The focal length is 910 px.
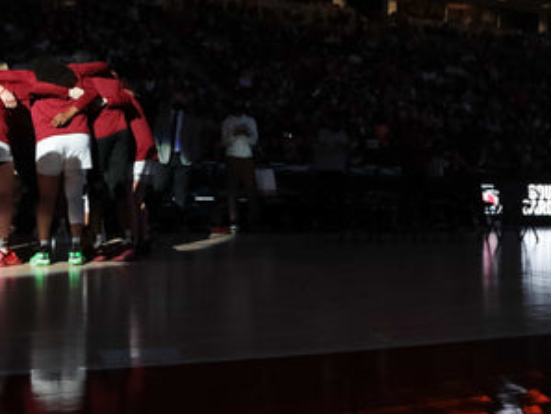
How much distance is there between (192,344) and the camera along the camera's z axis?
4.53 m

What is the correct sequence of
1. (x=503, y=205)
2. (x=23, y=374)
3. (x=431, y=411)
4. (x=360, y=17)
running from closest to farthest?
(x=431, y=411) → (x=23, y=374) → (x=503, y=205) → (x=360, y=17)

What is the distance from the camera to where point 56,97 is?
24.4 feet

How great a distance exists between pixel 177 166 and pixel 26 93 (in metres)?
5.12

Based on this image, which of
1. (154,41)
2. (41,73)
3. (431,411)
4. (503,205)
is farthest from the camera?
(154,41)

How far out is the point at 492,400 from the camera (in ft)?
11.2

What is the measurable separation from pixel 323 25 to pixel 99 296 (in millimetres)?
25850

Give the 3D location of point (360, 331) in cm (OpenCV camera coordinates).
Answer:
(47, 68, 496)

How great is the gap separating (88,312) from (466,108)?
2084cm

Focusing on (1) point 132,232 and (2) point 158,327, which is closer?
(2) point 158,327

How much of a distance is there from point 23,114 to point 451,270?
14.0 ft

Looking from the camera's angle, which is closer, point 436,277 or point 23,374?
point 23,374

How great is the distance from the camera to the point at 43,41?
21.2 metres

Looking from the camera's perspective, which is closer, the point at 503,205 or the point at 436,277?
the point at 436,277

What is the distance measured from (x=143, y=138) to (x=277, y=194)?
19.0 feet

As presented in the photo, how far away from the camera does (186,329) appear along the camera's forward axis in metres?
4.95

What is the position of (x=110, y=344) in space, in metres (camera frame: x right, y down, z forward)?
(-0.81, 0.67, 4.51)

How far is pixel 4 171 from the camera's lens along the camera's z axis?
7492 mm

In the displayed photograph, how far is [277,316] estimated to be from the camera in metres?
5.47

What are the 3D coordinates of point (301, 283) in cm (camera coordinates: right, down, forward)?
(21, 60, 717)

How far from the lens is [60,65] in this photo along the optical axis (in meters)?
7.46

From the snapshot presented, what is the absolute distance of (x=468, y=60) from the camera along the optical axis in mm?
29653

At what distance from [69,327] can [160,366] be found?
112cm
